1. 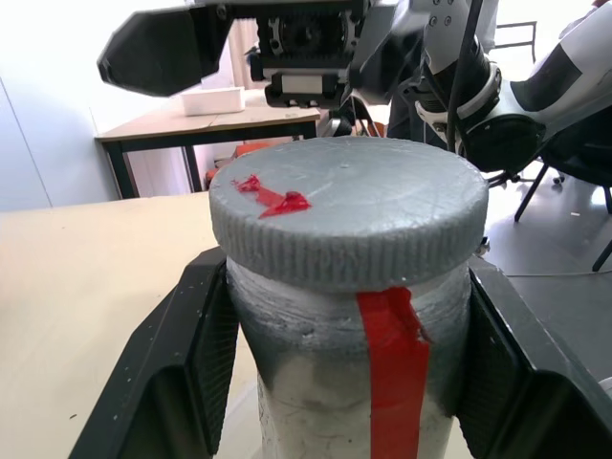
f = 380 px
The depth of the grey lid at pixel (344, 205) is sixty-two millimetres.
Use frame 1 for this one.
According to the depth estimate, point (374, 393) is sixty-six millimetres from the camera.
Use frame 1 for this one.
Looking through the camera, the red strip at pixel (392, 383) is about sixty-five millimetres away.
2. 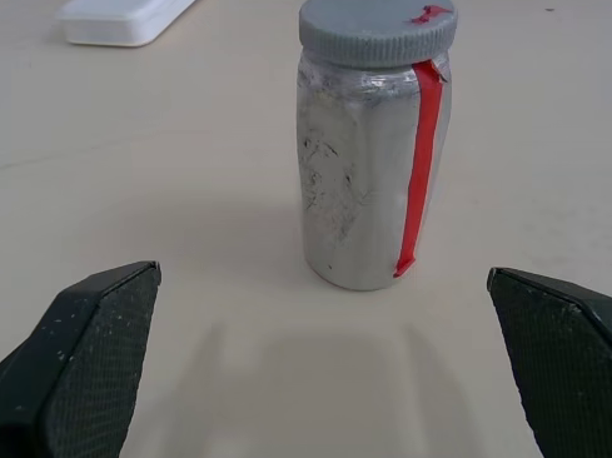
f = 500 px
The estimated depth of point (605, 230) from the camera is two hundred twenty-eight millimetres.
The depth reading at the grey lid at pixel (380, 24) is one hundred forty-eight millimetres.
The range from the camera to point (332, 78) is one hundred fifty-five millimetres.
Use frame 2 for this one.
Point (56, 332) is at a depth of sixty-six millimetres.
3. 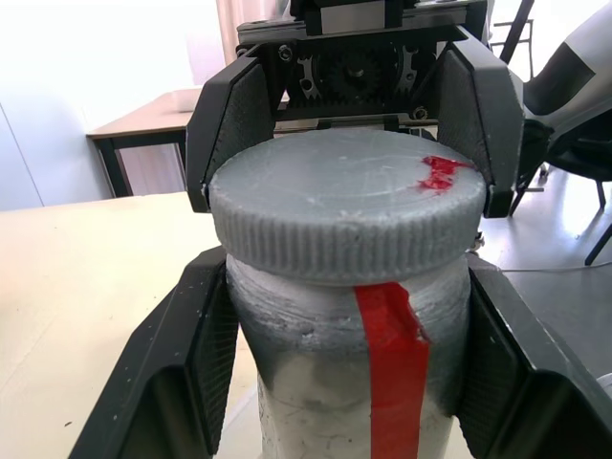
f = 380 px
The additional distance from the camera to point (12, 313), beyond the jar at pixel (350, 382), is three hundred twenty-five millimetres.
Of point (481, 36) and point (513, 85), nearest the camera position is point (513, 85).
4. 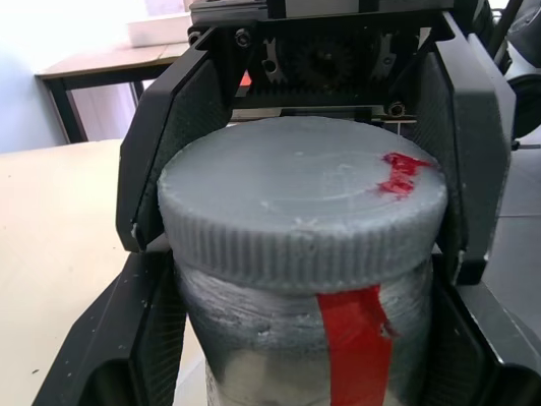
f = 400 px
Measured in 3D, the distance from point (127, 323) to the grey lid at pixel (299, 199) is thirty-four millimetres.
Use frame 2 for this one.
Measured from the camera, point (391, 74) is one hundred fifty millimetres away.
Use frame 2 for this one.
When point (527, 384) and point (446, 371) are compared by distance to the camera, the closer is point (527, 384).
